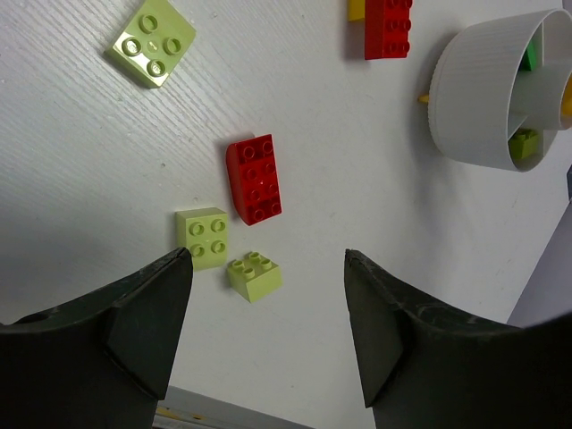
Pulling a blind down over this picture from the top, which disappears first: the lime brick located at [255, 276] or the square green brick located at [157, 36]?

The square green brick.

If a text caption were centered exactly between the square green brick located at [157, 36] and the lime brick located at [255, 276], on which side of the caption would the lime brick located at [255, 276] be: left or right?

Right.

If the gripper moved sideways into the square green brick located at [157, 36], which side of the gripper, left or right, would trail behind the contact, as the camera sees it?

Right.

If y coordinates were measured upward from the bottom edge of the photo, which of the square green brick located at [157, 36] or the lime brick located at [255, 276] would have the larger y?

The square green brick.

